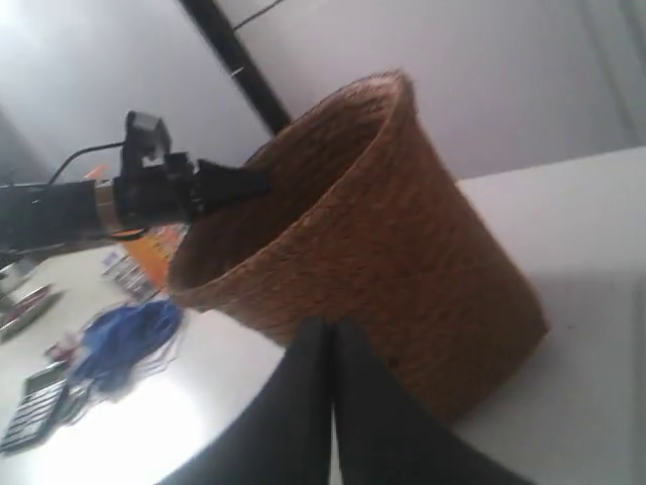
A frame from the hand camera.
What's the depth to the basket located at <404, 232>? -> Approximately 30.1 centimeters
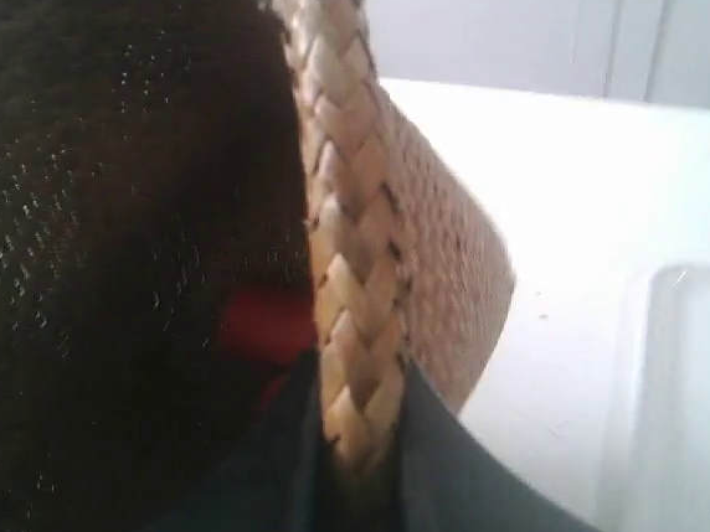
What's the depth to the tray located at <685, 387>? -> Approximately 39.0 centimeters
